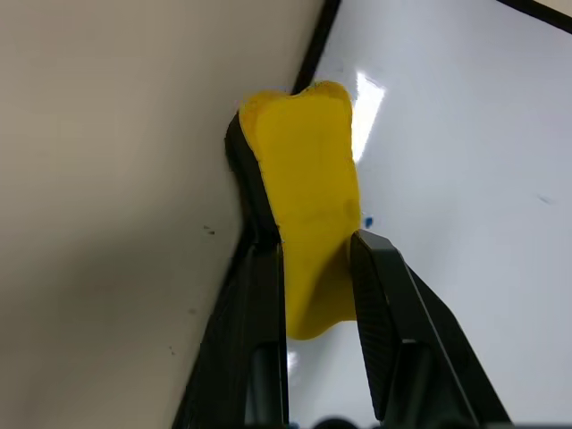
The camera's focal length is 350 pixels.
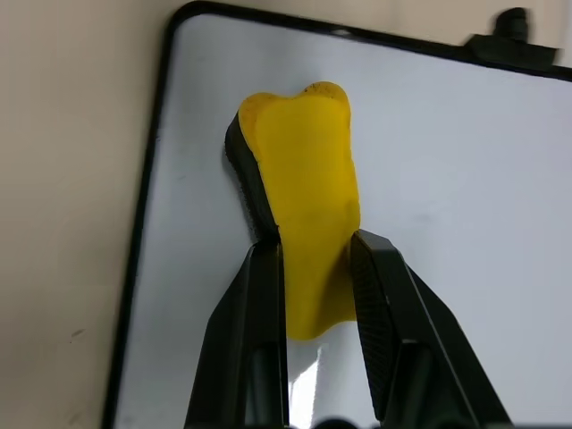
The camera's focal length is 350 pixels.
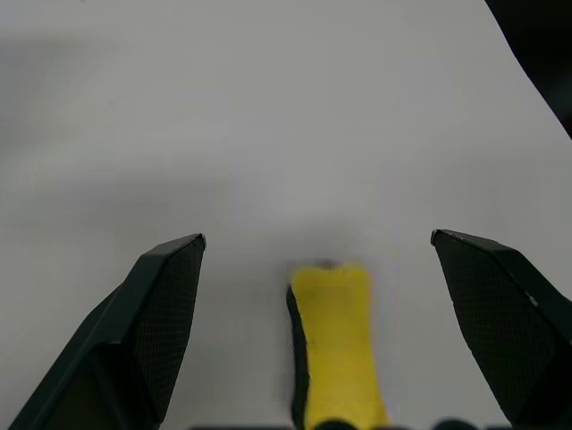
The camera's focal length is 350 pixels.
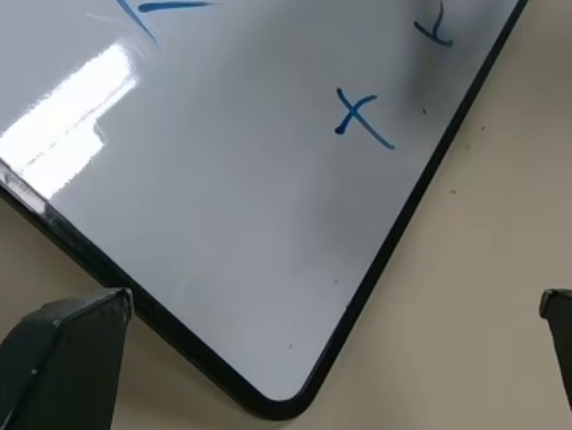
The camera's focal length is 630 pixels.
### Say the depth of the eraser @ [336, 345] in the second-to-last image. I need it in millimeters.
approximately 155 mm

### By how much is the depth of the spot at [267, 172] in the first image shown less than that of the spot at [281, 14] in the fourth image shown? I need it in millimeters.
77 mm

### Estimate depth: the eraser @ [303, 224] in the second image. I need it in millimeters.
approximately 94 mm

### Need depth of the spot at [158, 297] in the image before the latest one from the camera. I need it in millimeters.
approximately 70 mm

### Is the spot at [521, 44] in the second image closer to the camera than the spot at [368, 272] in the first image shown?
no

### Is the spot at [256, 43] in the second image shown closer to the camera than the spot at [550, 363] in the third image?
no

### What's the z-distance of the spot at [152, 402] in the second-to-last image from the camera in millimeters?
approximately 66 mm

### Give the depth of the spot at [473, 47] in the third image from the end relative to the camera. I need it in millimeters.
approximately 115 mm

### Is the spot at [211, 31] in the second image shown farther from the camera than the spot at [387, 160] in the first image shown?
no

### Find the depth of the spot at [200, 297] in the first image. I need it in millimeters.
approximately 115 mm

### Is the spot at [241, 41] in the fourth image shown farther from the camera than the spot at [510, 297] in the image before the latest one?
yes

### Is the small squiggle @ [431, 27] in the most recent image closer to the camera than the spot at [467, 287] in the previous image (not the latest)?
no

